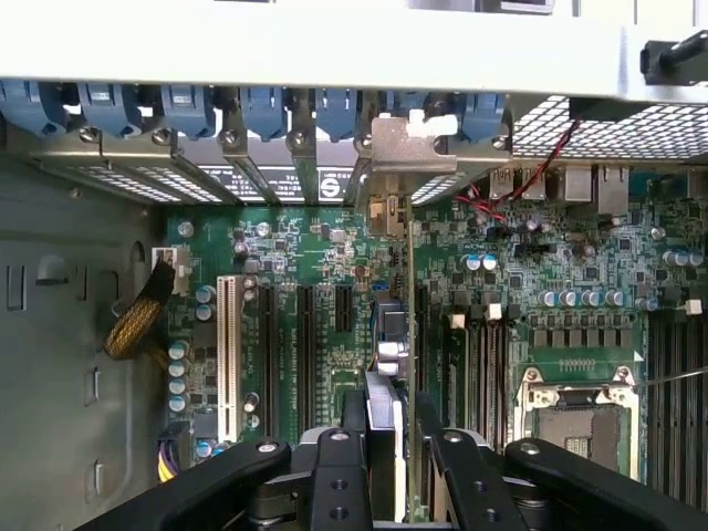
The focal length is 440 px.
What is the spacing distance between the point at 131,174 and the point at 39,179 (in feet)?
0.091

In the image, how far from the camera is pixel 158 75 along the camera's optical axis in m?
0.085

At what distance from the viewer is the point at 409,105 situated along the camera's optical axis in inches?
4.94

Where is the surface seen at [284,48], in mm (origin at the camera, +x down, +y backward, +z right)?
(-45, -87, -14)

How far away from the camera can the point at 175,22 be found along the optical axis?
3.32 inches

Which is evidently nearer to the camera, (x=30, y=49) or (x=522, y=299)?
(x=30, y=49)

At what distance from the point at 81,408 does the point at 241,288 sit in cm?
9.1

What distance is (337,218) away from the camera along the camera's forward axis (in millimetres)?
240

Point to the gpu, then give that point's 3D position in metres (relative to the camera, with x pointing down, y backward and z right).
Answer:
(386, 415), at (0.042, -0.126, 0.010)

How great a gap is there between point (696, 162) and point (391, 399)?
20.7 cm

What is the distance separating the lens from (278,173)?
0.161 metres

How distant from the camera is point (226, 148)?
129 mm

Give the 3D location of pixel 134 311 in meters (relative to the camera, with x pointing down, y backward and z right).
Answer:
(0.016, -0.168, -0.085)

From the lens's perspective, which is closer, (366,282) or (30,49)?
(30,49)

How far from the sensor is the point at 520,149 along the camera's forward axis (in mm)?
198

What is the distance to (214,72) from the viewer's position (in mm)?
86

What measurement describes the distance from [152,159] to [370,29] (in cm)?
7.7

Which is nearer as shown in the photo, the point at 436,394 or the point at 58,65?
the point at 58,65
